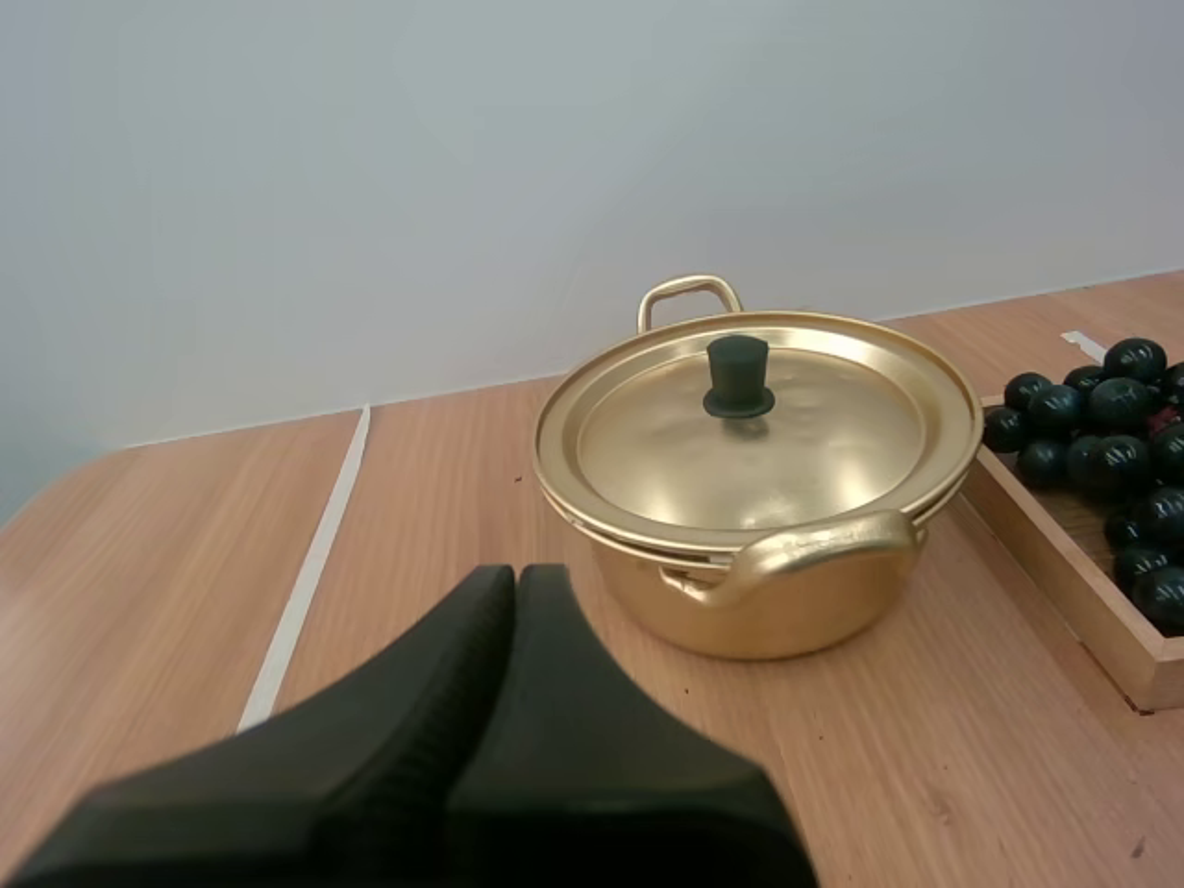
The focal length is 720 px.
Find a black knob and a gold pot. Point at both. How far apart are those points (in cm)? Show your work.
Black knob: at (740, 374), depth ≈ 26.8 cm
Gold pot: at (759, 485), depth ≈ 24.5 cm
Offset across the image ≈ 4.0 cm
Depth offset = 26.8 - 24.5 = 2.3 cm
Straight-line distance = √(offset across the image² + depth offset²) = √(4.0² + 2.3²) = 4.6 cm
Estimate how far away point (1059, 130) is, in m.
0.434
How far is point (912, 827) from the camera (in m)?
0.213
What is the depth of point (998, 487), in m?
0.302
